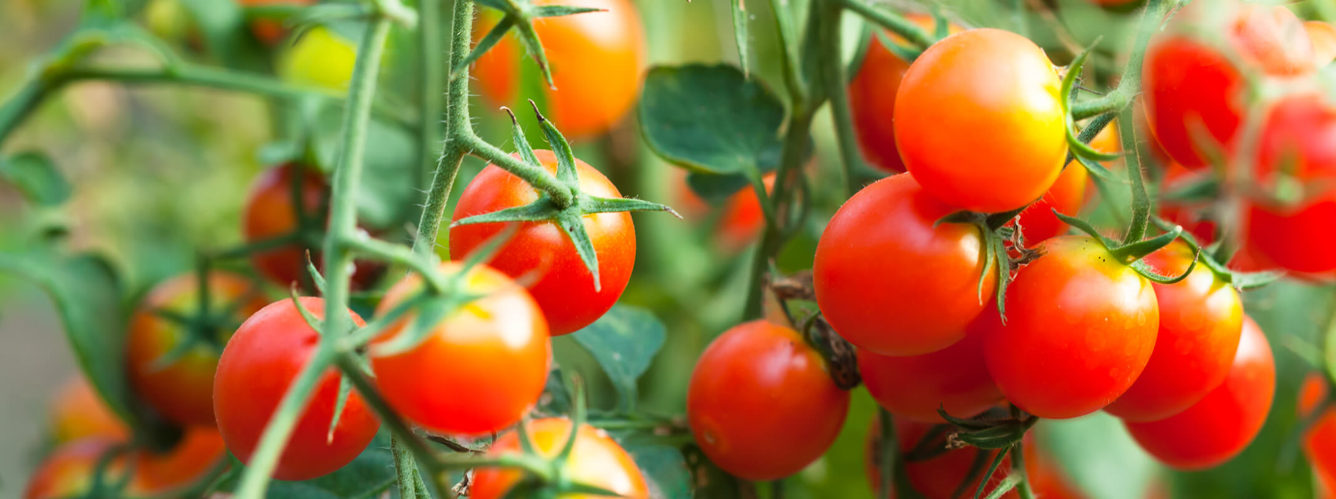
more distant of the green leaf near (710,118) / the tomato calyx near (557,209):
green leaf
est. length of the tomato calyx near (557,209) (inches):
1.4
the ripe tomato near (550,244) depth from viewpoint (inches):
8.7
the green leaf near (710,118)_width (inches):
1.1
the ripe tomato near (550,244) measured width (inches):
1.3
